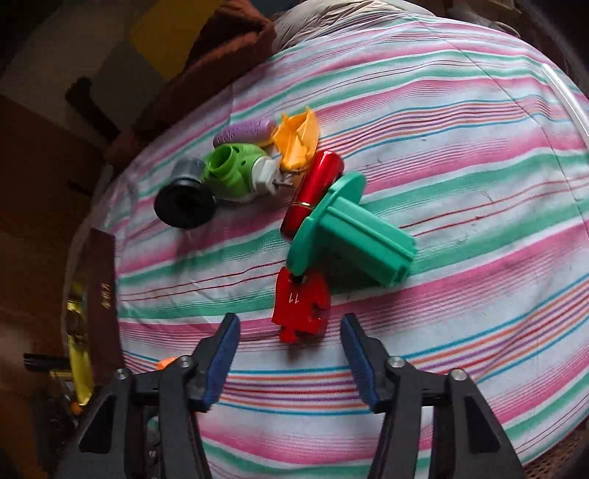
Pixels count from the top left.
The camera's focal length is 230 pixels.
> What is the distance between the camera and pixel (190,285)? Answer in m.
Approx. 0.197 meters
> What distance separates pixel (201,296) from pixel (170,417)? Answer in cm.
Approx. 15.0 centimeters
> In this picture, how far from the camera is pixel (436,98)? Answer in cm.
Approx. 13.7 centimeters
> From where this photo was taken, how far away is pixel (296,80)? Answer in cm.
Approx. 21.7 centimeters
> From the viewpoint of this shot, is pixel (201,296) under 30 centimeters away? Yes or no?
Yes
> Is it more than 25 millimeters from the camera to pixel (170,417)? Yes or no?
Yes
